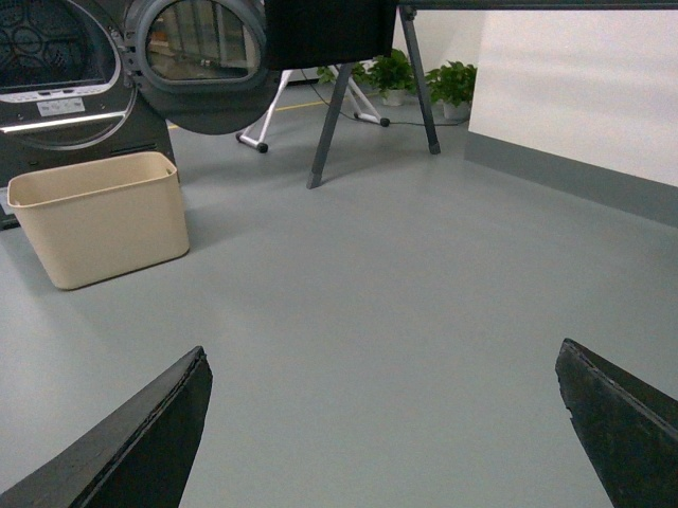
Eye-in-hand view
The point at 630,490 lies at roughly 8 centimeters from the camera.
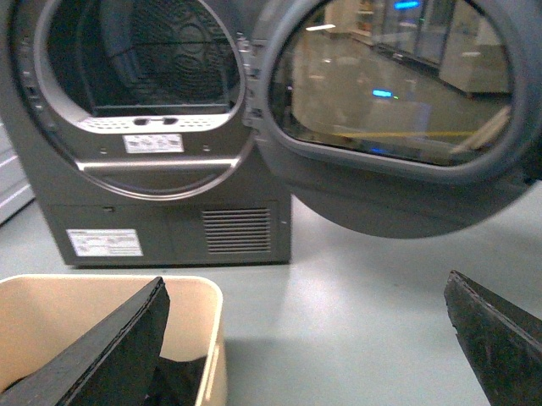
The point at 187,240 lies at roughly 84 centimeters from the camera.
